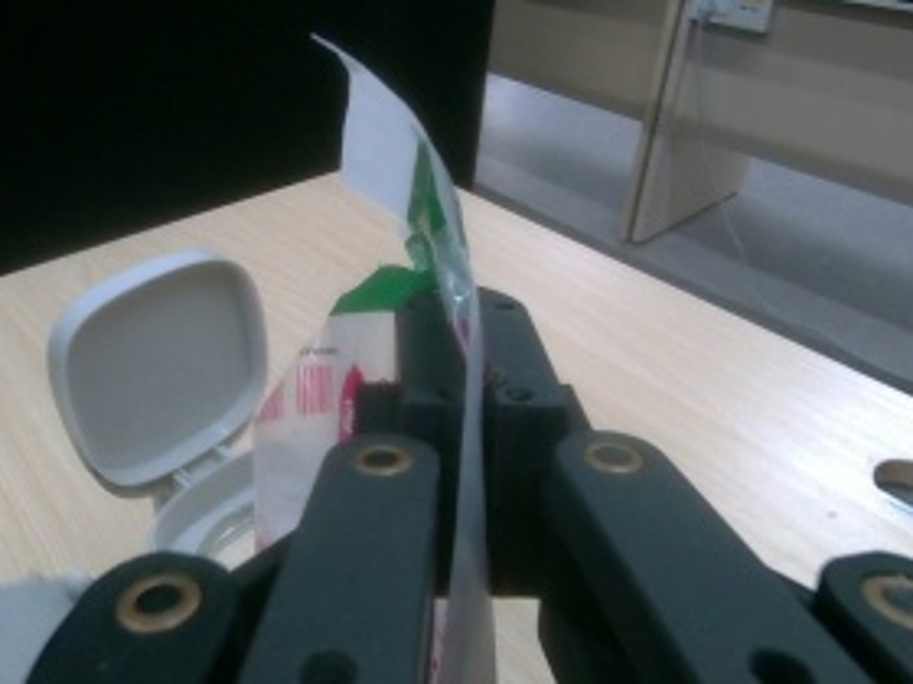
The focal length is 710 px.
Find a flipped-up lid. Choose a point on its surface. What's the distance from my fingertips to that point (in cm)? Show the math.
Where the fingertips would meet: pixel (443, 335), depth ≈ 11.2 cm
Flipped-up lid: pixel (154, 350), depth ≈ 23.1 cm
Forward = object depth - fingertip depth = 23.1 - 11.2 = 11.9 cm
Right of the fingertips ≈ -8.5 cm
Down from the fingertips ≈ 1.2 cm
Distance = √(forward² + right² + down²) = √(11.9² + (-8.5)² + 1.2²) = 14.7 cm
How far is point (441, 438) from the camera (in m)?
0.080
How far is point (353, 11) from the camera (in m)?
1.106
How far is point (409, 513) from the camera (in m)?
0.062
